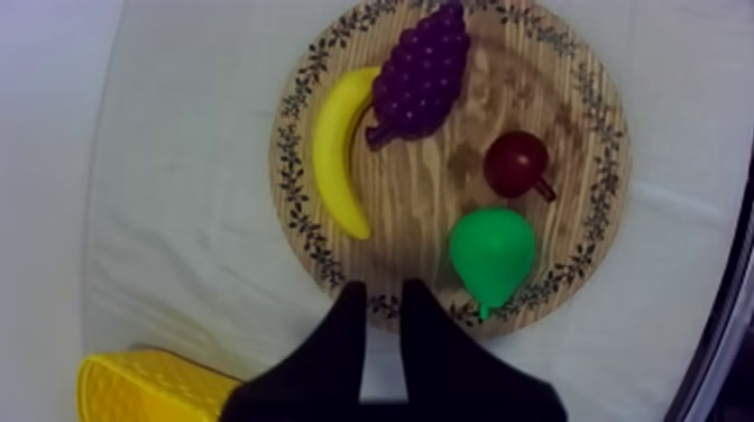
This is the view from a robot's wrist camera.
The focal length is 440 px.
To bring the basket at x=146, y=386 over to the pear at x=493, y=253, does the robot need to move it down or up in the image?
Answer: Up
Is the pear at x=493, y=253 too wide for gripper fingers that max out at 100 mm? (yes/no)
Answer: No
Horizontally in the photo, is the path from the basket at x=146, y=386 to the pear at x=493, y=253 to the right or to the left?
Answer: Right
